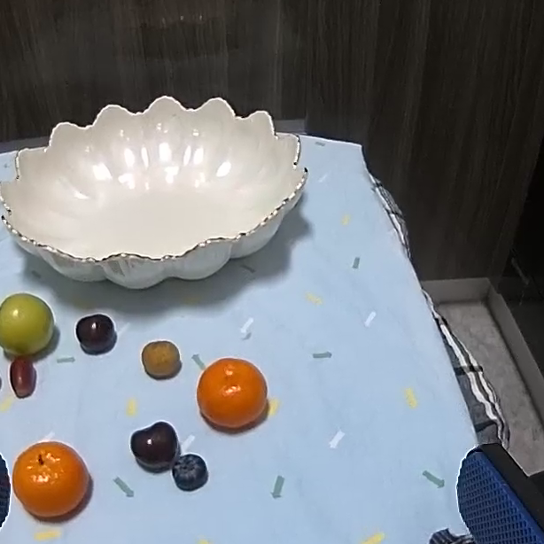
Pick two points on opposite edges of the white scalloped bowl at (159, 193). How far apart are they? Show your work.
Real span ≈ 27.6 cm
Edge pixels: (4, 216), (303, 168)
Apparent span = √((303 - 4)² + (216 - 168)²) = 303 px
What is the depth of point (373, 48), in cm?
73.1
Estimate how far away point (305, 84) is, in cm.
77.1
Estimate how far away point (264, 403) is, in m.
0.351
